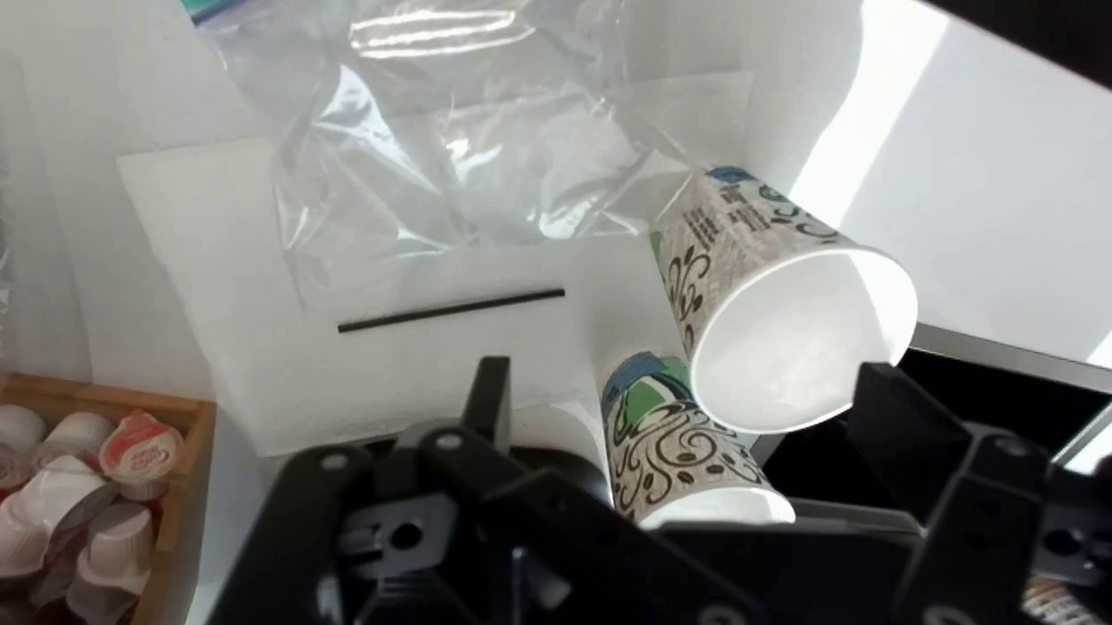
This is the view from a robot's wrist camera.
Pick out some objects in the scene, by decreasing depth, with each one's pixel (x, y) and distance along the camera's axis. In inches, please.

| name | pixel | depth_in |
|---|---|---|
| white paper sheet | [284, 371] | 13.6 |
| wooden box | [166, 599] | 12.5 |
| clear plastic bag | [8, 356] | 12.5 |
| white paper sheet | [50, 337] | 12.4 |
| patterned paper cup | [669, 460] | 11.9 |
| white paper sheet | [704, 115] | 11.8 |
| patterned paper cup | [777, 312] | 10.3 |
| white paper sheet | [104, 82] | 10.0 |
| clear plastic bag | [400, 128] | 7.9 |

